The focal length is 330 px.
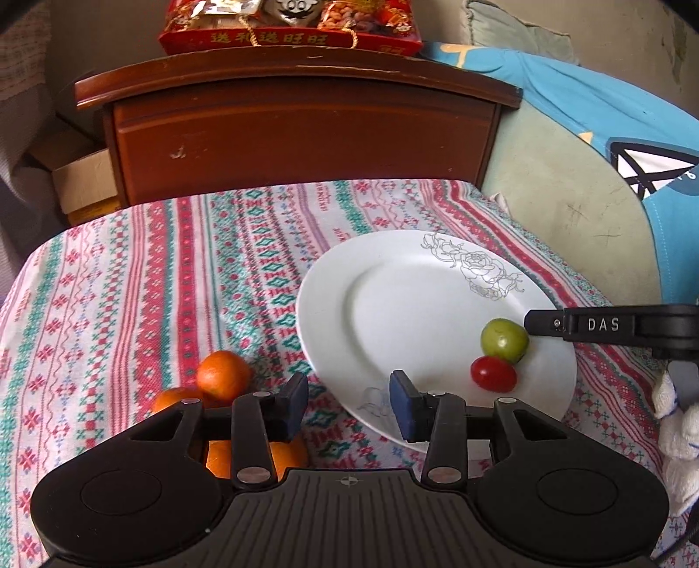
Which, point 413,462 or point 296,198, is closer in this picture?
point 413,462

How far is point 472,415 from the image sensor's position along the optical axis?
92 millimetres

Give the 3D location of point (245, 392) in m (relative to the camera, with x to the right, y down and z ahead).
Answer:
(-0.054, 0.047, 0.158)

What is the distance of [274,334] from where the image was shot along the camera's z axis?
20.1 centimetres

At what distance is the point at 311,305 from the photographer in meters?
0.20

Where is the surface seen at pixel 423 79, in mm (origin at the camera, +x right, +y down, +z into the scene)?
(75, -228, 271)

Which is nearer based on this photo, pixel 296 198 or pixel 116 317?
pixel 116 317

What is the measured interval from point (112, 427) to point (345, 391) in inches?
5.38

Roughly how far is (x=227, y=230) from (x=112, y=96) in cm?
17.5

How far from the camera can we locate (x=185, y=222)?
10.72 inches

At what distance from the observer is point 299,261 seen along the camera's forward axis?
253mm

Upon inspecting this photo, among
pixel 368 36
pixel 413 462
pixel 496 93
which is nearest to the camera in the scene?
pixel 413 462

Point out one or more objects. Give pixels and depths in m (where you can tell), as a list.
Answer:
- white plate (393, 271): 0.235 m
- red gift box (288, 32): 0.343 m
- cardboard box (83, 174)
- patterned tablecloth (174, 284): 0.224 m
- green fruit (504, 340): 0.181 m
- red fruit (493, 373): 0.164 m

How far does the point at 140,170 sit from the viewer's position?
24.8 centimetres

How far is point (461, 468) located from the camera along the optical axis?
0.06 metres

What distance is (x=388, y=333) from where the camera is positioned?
0.641 ft

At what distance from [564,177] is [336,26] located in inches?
14.74

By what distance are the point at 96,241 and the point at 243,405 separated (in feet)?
0.88
